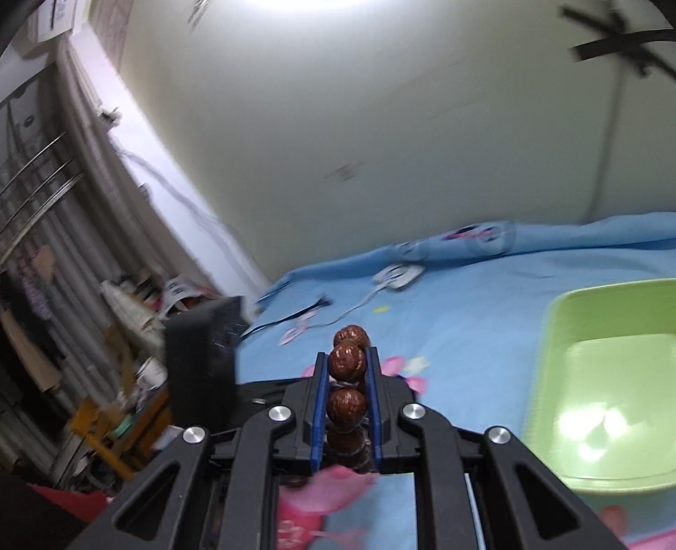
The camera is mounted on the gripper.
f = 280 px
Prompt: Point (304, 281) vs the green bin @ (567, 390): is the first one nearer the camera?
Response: Nope.

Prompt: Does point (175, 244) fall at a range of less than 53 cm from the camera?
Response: Nope.

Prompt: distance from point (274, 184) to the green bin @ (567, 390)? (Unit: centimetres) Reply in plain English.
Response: 63.0 cm

